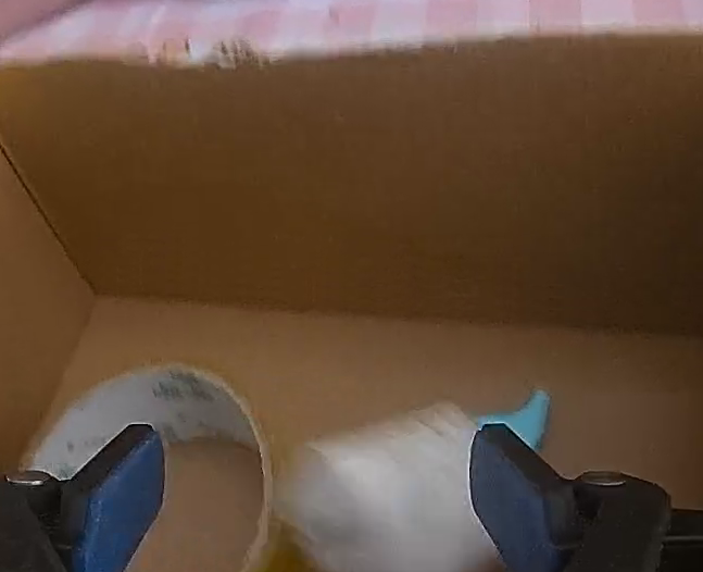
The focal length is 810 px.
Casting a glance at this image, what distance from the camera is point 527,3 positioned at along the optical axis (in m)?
0.39

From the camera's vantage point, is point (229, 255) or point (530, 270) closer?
point (530, 270)

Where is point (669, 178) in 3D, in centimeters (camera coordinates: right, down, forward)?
(8.4, -2.7, 20.0)

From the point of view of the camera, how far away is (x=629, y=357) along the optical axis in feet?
0.83

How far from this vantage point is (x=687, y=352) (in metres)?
0.25

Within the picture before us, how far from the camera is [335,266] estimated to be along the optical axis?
0.27 meters

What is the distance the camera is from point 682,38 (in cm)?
17.0

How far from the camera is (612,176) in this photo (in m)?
0.20

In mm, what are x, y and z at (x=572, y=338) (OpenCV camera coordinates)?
(73, 18, 263)

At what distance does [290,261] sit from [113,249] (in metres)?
0.07

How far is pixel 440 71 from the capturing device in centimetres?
19.3

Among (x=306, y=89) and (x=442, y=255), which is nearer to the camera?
(x=306, y=89)

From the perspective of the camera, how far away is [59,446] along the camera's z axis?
231 mm

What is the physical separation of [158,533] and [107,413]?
0.04 meters

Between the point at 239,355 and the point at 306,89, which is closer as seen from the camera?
the point at 306,89

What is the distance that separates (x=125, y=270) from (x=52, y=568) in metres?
0.23

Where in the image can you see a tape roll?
(166, 406)

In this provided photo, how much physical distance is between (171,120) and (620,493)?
0.575ft
